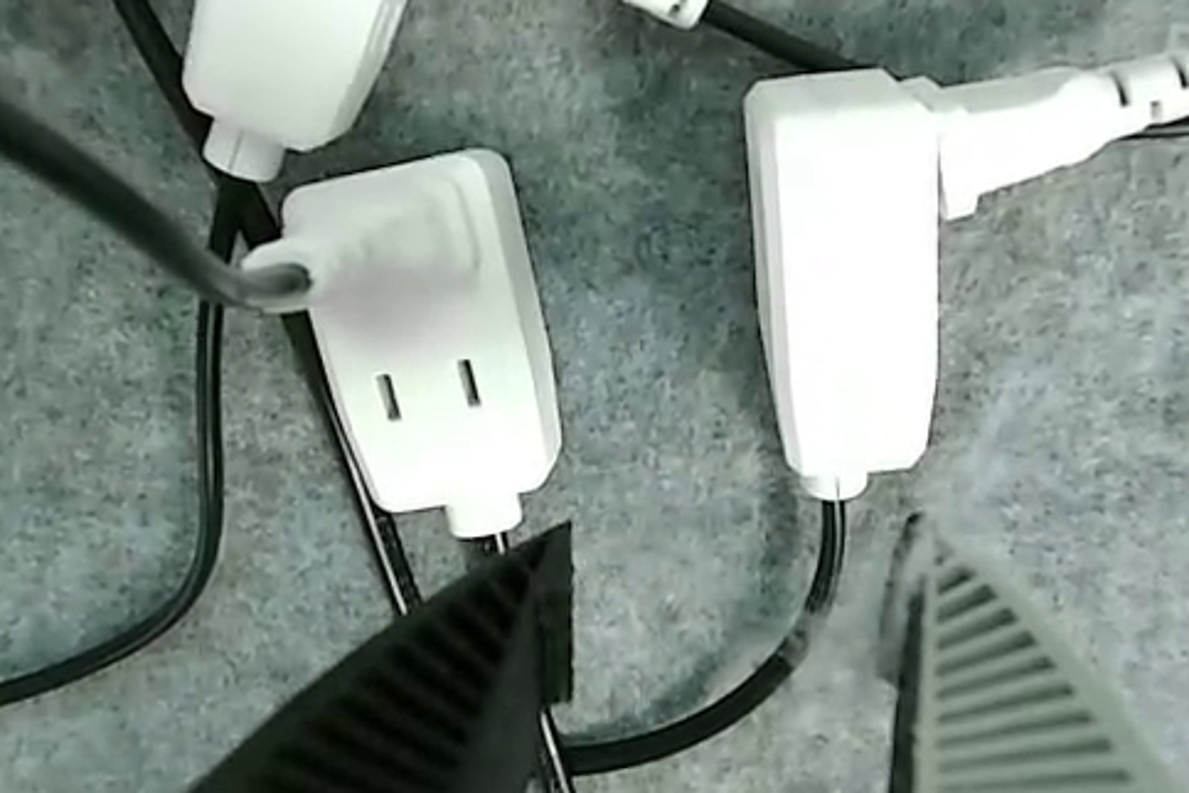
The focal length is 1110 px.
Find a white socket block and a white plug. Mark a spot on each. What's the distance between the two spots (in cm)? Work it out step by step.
White socket block: pixel (432, 336), depth ≈ 15.3 cm
White plug: pixel (848, 291), depth ≈ 13.5 cm
Gap across the image ≈ 5.4 cm
Depth gap = 15.3 − 13.5 = 1.8 cm
Straight-line distance = √(gap across the image² + depth gap²) = √(5.4² + 1.8²) = 5.7 cm
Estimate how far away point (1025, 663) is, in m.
0.102
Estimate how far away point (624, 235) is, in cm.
16.7
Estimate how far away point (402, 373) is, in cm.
15.5
